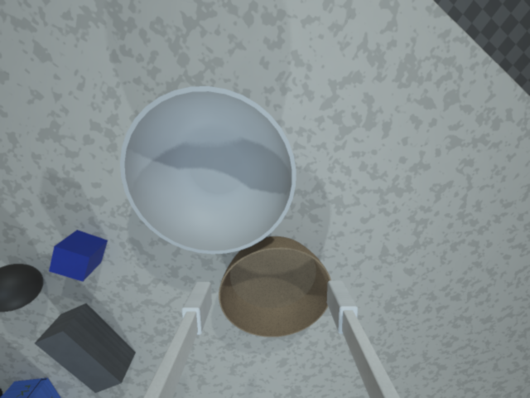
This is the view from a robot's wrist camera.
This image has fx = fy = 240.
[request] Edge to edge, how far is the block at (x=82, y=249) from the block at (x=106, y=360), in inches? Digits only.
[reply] 2.4
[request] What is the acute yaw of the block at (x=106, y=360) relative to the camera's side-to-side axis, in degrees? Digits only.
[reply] 65
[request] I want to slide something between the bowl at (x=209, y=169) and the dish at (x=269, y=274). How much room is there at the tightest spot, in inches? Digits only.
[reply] 0.5
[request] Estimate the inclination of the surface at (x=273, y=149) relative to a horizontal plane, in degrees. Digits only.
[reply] 54
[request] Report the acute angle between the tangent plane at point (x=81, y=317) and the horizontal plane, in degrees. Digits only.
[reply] 90
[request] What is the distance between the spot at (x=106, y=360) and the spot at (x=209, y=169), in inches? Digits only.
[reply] 9.4
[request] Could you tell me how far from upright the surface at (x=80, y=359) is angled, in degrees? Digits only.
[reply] 90
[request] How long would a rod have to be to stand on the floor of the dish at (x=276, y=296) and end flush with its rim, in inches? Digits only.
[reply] 1.2
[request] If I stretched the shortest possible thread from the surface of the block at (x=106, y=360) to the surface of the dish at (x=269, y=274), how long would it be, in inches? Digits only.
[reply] 5.7
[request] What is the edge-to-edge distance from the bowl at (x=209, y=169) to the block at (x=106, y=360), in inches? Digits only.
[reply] 6.1
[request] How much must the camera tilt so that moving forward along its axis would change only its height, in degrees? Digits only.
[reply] 22
